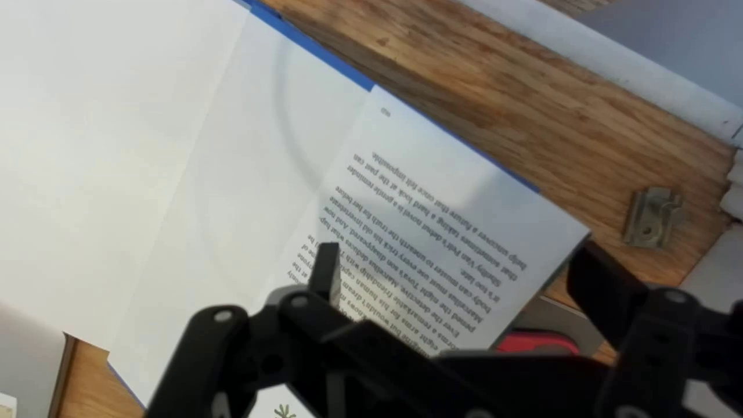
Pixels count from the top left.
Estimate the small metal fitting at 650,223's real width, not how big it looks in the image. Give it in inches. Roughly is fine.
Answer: It's about 1in across.
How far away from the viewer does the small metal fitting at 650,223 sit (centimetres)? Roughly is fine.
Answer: I'd estimate 24cm.
